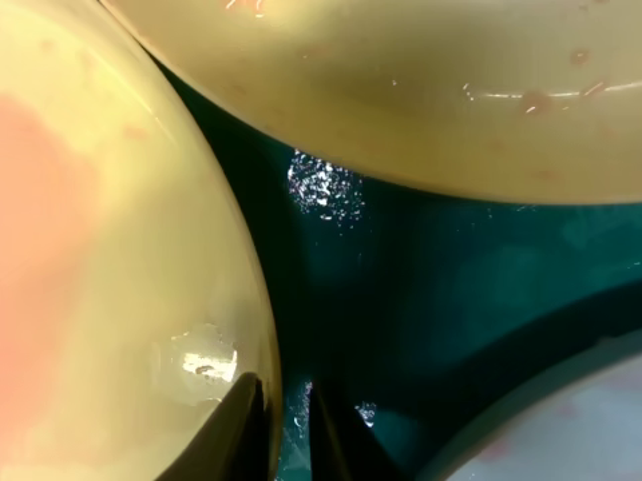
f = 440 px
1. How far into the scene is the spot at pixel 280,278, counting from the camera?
about 3.8 in
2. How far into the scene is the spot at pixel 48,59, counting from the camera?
about 3.6 in
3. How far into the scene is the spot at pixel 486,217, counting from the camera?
about 3.5 in
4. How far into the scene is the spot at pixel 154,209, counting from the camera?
about 3.8 in
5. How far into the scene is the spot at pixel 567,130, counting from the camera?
about 3.1 in
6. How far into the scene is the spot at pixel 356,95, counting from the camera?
about 3.2 in
